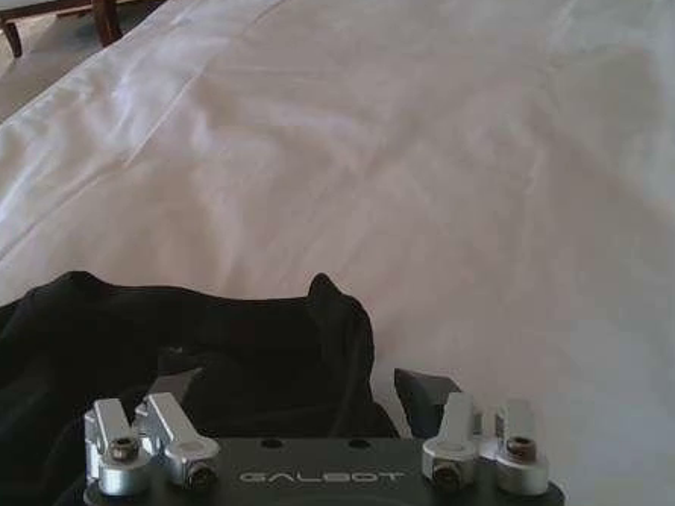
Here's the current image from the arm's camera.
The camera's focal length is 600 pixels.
Distance of point 111,106 from the lens? Answer: ~61.6 cm.
Say the depth of point 200,23. Answer: ~73.6 cm.
Checking: how far is point 326,347 from my camera right now? Answer: ~26.2 cm.
Would point 26,32 be farther from the viewpoint than point 480,149? Answer: Yes.
